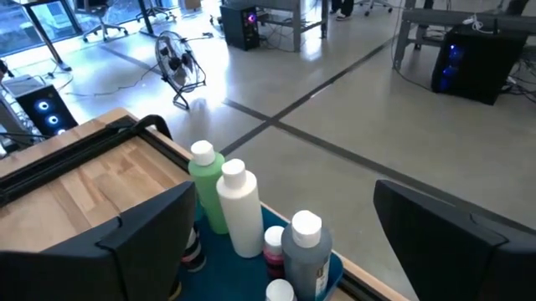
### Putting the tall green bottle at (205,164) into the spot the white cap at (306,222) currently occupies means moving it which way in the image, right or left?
right

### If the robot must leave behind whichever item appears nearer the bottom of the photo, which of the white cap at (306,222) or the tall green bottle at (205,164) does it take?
the tall green bottle

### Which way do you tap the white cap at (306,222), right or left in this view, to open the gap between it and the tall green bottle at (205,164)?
right

